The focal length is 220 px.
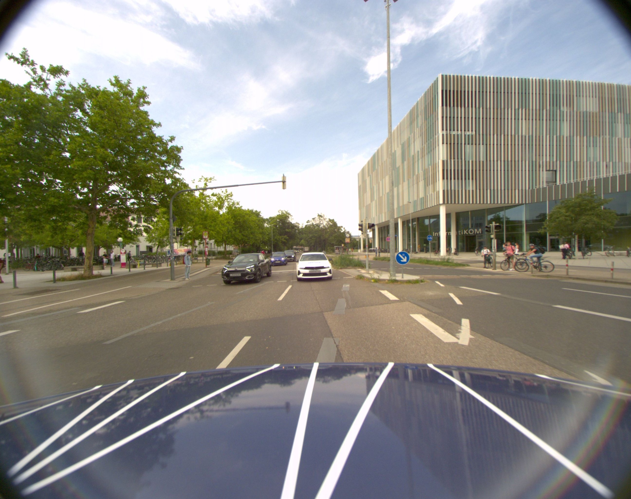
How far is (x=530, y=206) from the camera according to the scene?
3529 cm

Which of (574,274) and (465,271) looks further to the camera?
(465,271)

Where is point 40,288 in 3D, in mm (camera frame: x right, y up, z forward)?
(-13854, -1811, 11120)

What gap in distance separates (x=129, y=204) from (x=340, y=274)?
51.6 ft

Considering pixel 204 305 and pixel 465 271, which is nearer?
pixel 204 305

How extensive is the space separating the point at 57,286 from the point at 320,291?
45.5 feet

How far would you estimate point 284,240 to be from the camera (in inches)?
3011

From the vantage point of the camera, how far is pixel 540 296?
23.4 feet

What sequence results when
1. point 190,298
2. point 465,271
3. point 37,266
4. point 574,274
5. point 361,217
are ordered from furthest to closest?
point 361,217
point 37,266
point 465,271
point 574,274
point 190,298

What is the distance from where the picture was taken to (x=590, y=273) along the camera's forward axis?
11.7 metres

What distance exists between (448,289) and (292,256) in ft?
77.0

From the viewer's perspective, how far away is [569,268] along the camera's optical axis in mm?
13767

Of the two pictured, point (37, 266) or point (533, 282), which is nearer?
point (533, 282)

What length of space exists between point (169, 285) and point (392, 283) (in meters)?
11.7

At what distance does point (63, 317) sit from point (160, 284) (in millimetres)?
6318

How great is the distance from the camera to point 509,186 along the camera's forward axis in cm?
3520

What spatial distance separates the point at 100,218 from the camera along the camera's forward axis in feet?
52.2

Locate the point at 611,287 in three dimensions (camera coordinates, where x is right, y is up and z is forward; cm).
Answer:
(1161, -140, 872)

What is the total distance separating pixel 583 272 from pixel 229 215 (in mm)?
38740

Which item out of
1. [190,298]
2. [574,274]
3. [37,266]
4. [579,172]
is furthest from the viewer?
[579,172]

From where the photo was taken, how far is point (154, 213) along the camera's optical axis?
17726mm

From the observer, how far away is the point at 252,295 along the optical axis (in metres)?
8.59

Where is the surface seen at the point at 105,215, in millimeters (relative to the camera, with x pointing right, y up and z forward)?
(-15225, 2646, 15976)
